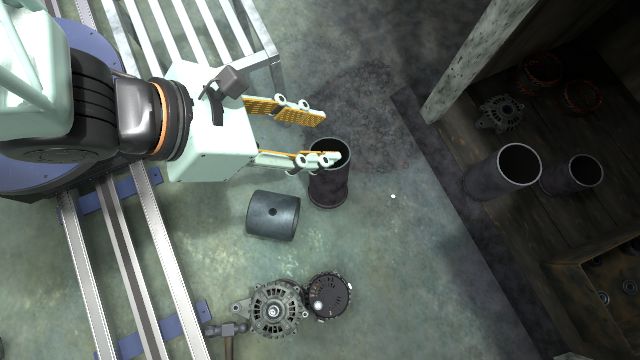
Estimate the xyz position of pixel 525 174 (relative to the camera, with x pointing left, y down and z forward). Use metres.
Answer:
(-0.546, -0.015, 0.855)

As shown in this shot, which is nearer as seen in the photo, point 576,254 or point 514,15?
point 514,15

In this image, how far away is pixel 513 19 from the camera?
609mm

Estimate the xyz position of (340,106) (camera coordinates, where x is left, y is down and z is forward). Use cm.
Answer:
(-7.0, -25.1, 110.0)

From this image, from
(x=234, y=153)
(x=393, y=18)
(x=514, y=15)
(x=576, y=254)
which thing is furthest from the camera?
(x=393, y=18)

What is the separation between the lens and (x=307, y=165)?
477mm

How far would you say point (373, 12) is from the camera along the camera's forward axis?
1.206 meters

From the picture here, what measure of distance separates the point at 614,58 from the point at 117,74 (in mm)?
1445

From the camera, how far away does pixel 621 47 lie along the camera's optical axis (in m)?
1.049

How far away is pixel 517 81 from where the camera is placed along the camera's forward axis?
102.8 cm

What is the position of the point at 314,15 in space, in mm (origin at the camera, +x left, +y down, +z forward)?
(21, -613, 1200)

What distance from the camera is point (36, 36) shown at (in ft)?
0.663

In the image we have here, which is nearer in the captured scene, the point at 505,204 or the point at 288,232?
the point at 288,232

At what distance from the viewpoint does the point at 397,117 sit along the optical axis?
109.3cm

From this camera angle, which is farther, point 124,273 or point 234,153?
point 124,273

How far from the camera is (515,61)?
107.0 cm

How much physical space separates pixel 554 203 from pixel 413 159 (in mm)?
437

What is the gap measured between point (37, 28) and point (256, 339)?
892 mm

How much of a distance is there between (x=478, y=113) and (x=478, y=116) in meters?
0.011

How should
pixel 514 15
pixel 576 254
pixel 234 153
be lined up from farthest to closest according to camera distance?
pixel 576 254 → pixel 514 15 → pixel 234 153

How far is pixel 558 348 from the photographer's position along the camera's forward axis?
0.883m

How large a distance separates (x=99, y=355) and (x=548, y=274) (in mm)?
1248

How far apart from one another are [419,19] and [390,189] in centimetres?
66.8
